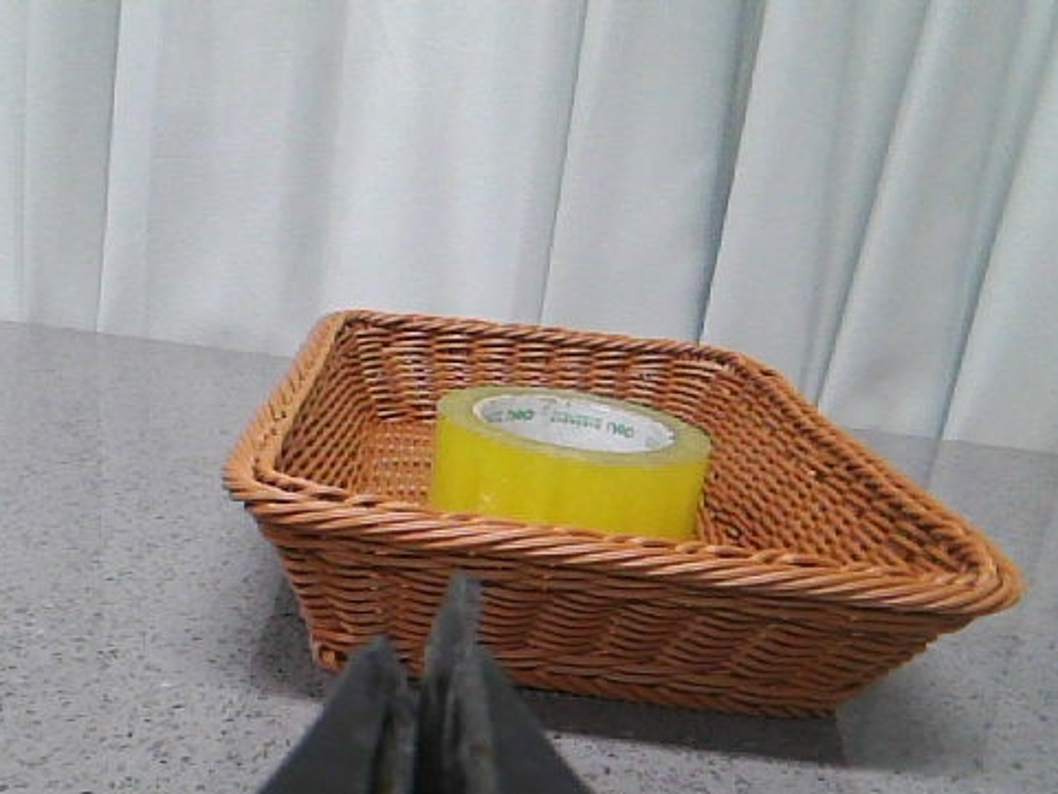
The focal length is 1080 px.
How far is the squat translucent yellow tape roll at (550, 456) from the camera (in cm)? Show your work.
True size ≈ 10.4 cm
Edges: (436, 441), (704, 476)
Size in the image = √((704 − 436)² + (476 − 441)²) = 270 px
Depth = focal length × true size / size in the image = 1080 × 10.4 / 270 = 41.6 cm
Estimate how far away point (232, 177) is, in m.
0.748
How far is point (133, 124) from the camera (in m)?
0.736
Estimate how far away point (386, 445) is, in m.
0.570
